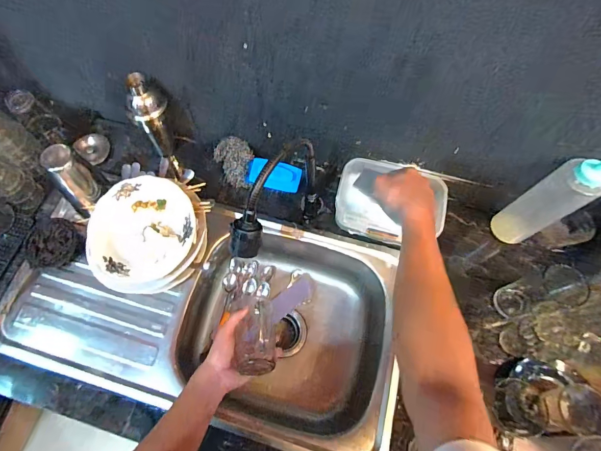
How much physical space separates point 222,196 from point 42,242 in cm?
37.1

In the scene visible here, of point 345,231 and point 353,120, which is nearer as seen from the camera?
point 353,120

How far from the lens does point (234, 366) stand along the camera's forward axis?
21.23 inches

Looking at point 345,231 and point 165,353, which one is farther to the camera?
point 345,231

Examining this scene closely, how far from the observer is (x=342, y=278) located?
797mm

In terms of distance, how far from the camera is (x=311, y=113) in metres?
0.647

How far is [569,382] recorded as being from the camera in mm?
642

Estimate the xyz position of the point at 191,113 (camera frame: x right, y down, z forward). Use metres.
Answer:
(-0.238, -0.241, 0.728)

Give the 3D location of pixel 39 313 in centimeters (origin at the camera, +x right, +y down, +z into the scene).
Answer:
(-49.1, 16.5, 60.3)

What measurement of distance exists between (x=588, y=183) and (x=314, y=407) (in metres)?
0.610

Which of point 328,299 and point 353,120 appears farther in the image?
point 328,299

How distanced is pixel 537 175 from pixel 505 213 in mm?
103

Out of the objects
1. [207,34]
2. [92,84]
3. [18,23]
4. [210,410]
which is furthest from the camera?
[92,84]

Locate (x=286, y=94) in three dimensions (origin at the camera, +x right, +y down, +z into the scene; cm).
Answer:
(-2.8, -23.2, 62.0)

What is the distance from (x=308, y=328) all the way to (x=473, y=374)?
43.3 centimetres

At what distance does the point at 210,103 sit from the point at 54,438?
1.452m

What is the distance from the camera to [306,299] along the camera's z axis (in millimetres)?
793

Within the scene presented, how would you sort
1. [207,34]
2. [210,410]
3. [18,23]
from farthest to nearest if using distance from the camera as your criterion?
[18,23] > [207,34] > [210,410]

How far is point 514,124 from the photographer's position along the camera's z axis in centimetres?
57.6

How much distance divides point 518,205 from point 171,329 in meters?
0.690

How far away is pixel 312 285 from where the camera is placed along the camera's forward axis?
0.801 metres

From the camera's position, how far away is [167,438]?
428 millimetres

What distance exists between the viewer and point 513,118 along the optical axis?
56.8 cm
